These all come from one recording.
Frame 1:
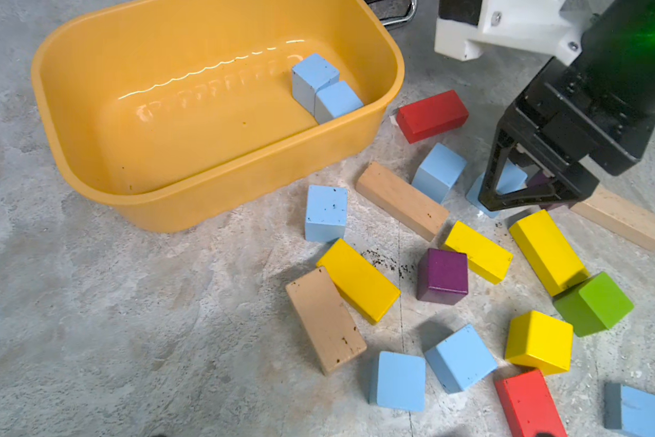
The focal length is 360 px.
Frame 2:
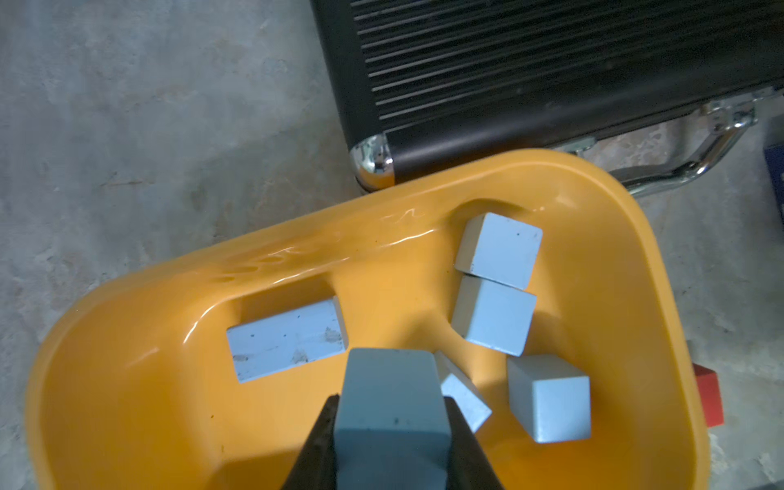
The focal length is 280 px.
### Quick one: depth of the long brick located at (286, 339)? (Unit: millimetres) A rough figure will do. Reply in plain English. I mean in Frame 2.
Roughly 150 mm from the viewpoint.

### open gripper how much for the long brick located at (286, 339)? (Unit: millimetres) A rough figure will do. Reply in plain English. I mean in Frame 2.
I'd estimate 28 mm.

